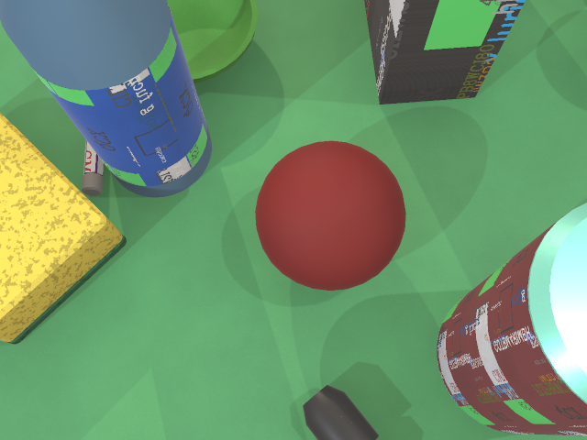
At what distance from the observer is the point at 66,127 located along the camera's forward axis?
0.309m

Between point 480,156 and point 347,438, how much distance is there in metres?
0.160

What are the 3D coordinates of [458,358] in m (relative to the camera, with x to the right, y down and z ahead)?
(0.066, 0.055, 0.226)

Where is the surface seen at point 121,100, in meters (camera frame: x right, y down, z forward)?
(-0.064, -0.044, 0.209)

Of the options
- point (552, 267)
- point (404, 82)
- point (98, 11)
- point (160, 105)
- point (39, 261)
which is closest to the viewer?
point (552, 267)

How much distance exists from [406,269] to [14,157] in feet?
0.640

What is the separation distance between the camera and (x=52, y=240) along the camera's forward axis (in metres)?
0.251

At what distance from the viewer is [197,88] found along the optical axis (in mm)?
316

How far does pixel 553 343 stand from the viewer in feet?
0.484

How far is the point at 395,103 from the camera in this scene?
310 millimetres

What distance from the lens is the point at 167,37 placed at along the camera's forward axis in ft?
0.678

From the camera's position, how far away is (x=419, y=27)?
251mm

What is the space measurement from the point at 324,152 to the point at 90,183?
0.419 ft

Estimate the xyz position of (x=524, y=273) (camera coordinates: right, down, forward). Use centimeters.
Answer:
(6.6, 1.5, 16.1)

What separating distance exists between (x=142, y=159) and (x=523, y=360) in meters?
0.174

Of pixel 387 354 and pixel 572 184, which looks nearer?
pixel 387 354

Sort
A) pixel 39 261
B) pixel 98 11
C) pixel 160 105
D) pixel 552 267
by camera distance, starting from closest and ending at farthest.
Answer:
pixel 552 267 < pixel 98 11 < pixel 160 105 < pixel 39 261

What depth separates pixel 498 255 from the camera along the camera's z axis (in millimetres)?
280

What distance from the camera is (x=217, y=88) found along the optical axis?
0.316m

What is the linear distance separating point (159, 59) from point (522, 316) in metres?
0.150

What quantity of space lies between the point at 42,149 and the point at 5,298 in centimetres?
9.5

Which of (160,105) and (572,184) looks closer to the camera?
(160,105)

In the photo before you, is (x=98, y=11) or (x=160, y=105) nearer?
(x=98, y=11)
